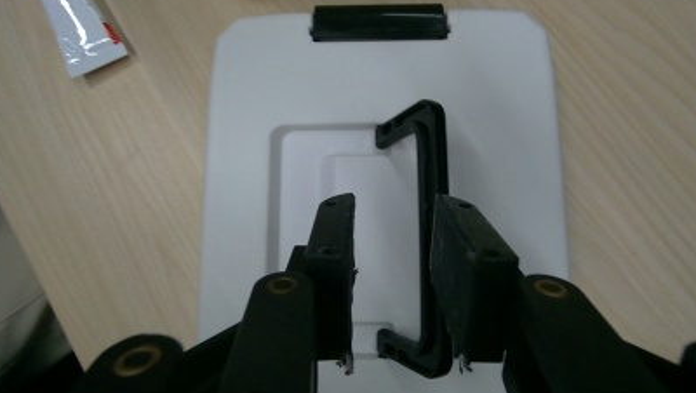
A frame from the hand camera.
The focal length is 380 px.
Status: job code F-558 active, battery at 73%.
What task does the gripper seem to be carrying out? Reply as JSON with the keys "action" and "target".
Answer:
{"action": "grasp", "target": "black handle"}
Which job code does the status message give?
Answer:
F-558
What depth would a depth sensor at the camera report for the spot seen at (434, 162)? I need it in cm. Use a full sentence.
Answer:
The estimated depth of the spot seen at (434, 162) from the camera is 13.6 cm.
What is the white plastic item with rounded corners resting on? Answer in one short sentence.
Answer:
It is resting on a light wooden-looking table.
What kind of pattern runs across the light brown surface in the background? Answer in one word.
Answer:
Woodgrain
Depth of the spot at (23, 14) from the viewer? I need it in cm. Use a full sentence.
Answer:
From where the picture was taken, the spot at (23, 14) is about 23.3 cm away.
